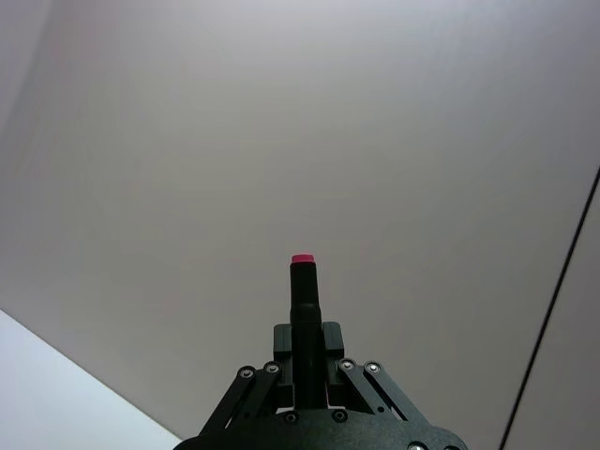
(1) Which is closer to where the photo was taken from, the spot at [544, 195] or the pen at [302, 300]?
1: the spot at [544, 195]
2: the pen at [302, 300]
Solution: 2
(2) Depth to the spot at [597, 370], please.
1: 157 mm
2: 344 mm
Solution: 2
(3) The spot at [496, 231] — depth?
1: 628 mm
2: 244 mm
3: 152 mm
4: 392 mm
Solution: 4
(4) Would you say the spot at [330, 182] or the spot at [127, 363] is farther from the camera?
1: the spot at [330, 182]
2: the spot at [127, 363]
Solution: 2
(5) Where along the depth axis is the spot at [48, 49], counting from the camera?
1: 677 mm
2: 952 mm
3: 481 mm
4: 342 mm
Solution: 1
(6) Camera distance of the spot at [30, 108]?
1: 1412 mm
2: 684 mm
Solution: 2
